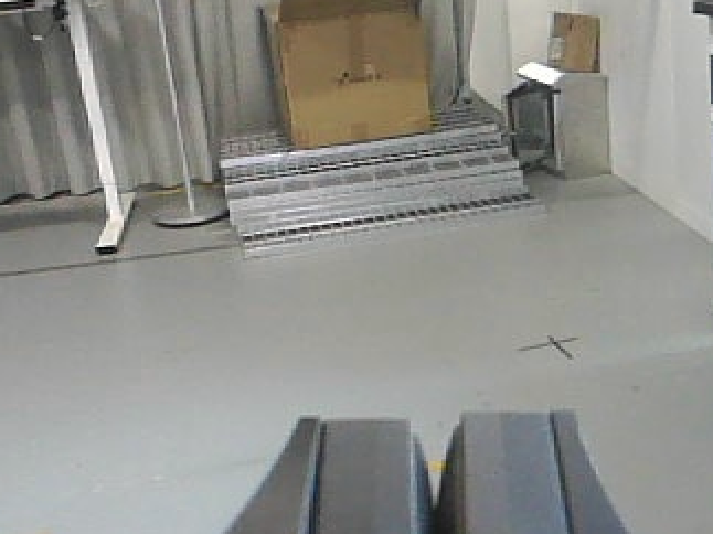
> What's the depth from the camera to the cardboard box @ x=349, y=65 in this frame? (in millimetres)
I'd say 3656 millimetres.
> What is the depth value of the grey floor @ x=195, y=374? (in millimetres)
Roughly 2591 millimetres.
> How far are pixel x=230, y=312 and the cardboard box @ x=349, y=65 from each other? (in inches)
Looks like 43.8 inches.
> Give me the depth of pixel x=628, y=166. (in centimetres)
368.3 centimetres, roughly.
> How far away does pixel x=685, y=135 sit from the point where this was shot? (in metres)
Pixel x=685, y=135 sits about 3.133 metres away.
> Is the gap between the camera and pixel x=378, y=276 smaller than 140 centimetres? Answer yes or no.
no
